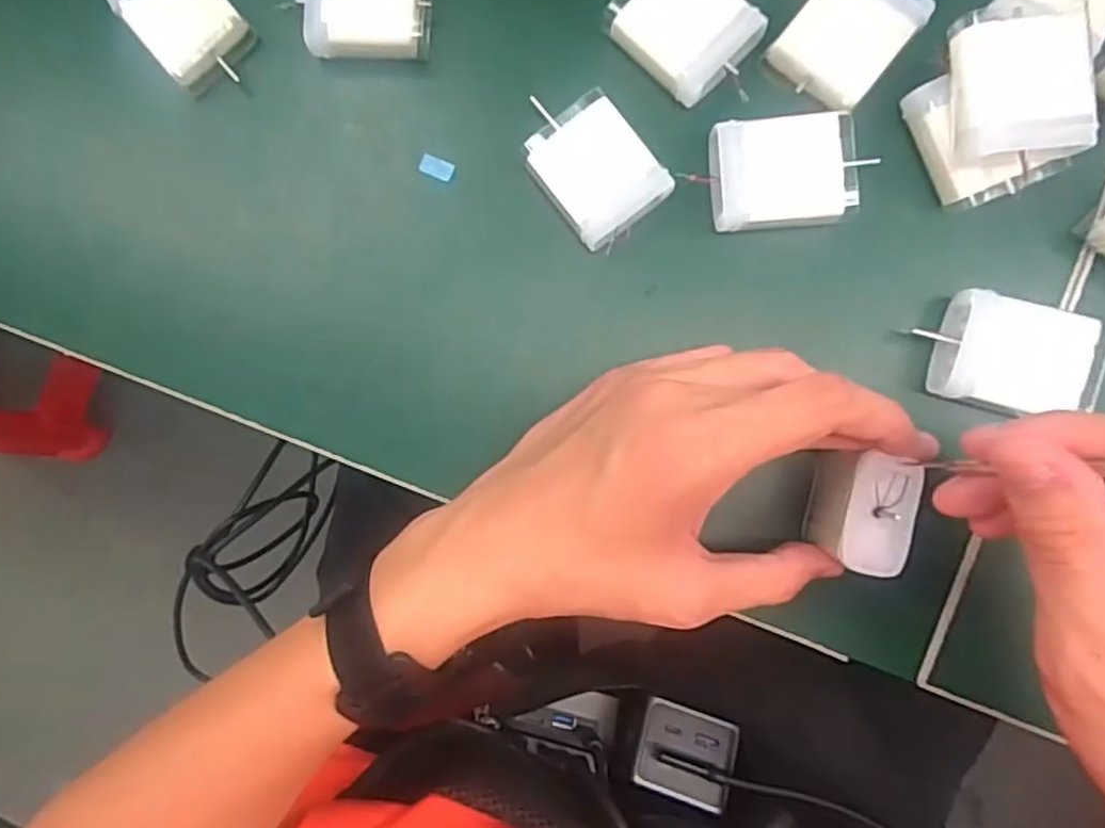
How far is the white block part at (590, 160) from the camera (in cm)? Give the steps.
Edge pixels: (549, 118), (636, 222)
Physical size ≈ 5.5 cm
Apparent size = √((636 − 549)² + (222 − 118)²) = 136 px
Focal length ≈ 710 px
Distance from the camera = focal length × physical size / apparent size = 710 × 5.5 / 136 = 28.7 cm
